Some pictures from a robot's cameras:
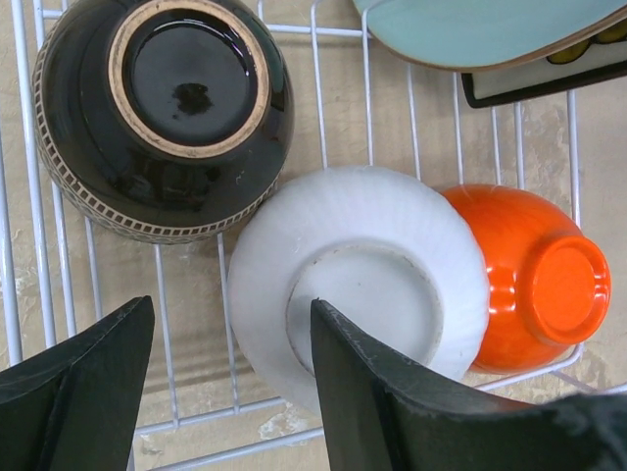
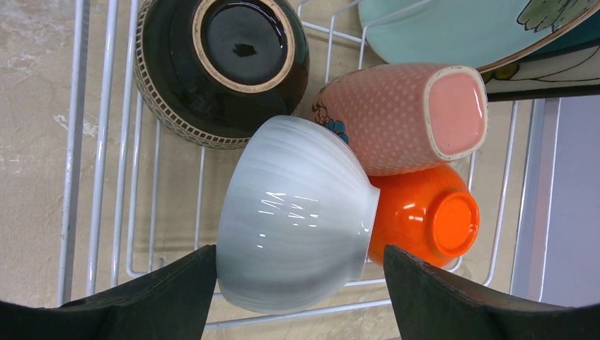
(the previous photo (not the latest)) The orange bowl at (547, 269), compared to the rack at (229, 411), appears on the right side in the image.
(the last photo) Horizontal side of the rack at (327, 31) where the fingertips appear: left
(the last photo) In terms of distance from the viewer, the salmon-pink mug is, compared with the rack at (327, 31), closer.
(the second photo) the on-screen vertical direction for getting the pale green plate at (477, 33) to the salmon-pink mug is down
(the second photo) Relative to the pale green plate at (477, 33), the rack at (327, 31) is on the left in the image.
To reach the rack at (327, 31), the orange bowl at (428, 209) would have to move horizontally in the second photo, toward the left.
